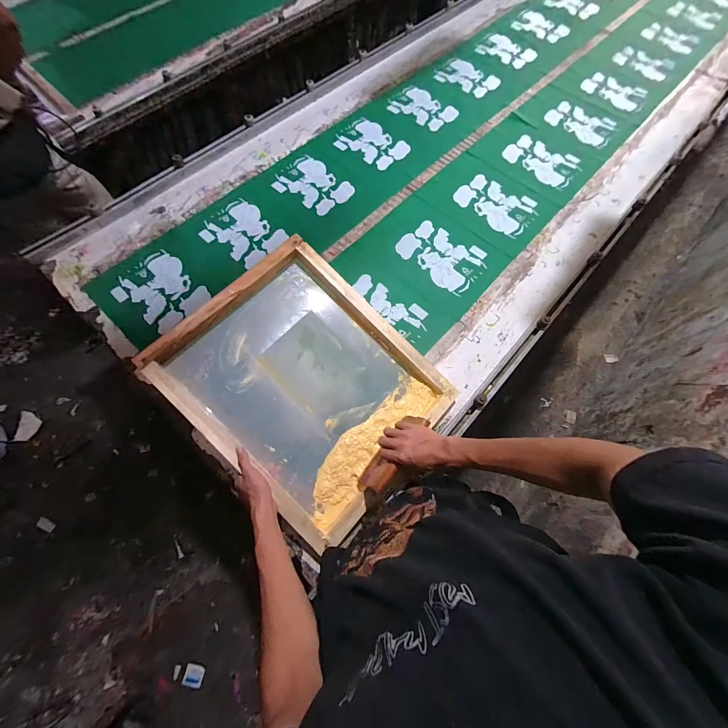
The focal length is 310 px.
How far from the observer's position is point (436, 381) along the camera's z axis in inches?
29.35

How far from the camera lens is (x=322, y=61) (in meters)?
1.78

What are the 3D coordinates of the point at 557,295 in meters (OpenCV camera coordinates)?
(0.554, -0.195, 0.889)

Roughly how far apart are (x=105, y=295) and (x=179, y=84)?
1094mm

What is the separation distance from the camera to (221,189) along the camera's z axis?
3.532ft

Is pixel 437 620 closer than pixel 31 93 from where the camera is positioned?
Yes

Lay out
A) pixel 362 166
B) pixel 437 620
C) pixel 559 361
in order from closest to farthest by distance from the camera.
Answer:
pixel 437 620, pixel 362 166, pixel 559 361

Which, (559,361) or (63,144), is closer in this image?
(63,144)

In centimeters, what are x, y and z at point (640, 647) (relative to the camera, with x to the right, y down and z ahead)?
(13.9, 14.3, 15.6)

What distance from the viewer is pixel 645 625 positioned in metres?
0.16

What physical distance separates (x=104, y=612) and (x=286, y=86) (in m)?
2.59

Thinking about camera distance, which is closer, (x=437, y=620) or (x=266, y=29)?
(x=437, y=620)

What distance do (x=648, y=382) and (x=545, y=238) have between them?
736 mm

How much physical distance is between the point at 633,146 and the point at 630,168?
0.395 feet

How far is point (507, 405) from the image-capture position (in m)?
1.53

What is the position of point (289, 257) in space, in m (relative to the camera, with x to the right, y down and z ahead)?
(-0.181, -0.259, 0.758)

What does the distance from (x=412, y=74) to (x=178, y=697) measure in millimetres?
2585

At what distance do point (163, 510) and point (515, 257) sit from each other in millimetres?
1743

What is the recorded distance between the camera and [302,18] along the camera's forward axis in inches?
55.76

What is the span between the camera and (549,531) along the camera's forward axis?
1030 millimetres

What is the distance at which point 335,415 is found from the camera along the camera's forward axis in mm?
720

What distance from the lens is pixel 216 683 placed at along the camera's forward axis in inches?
45.25

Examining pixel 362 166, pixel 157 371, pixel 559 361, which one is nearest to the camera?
pixel 157 371
